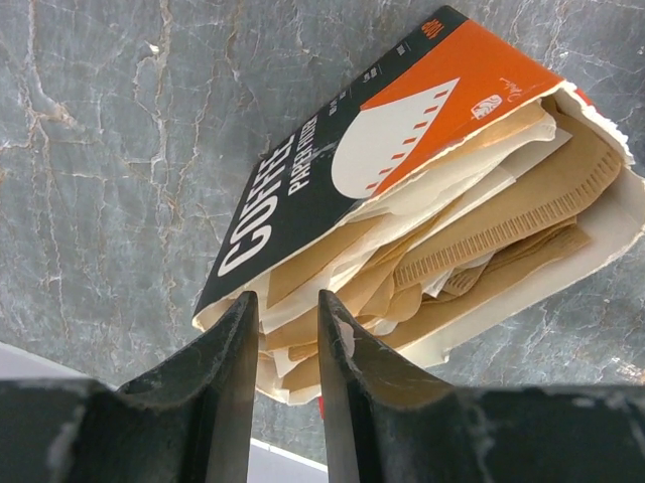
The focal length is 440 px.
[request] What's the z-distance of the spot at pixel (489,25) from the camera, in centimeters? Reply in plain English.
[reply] In camera coordinates, the spot at pixel (489,25) has a depth of 21.2 cm.
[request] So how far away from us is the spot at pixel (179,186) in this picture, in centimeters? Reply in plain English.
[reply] Looking through the camera, the spot at pixel (179,186) is about 27.0 cm away.
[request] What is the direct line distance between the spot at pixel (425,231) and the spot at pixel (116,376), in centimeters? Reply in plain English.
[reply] The spot at pixel (425,231) and the spot at pixel (116,376) sit about 35.1 cm from each other.
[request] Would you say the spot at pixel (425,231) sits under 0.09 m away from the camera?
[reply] No
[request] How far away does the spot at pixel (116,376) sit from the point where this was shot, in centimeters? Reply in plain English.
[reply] Measured from the camera, the spot at pixel (116,376) is 38.4 cm away.
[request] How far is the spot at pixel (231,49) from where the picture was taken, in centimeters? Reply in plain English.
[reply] Relative to the camera, the spot at pixel (231,49) sits at a depth of 22.3 cm.
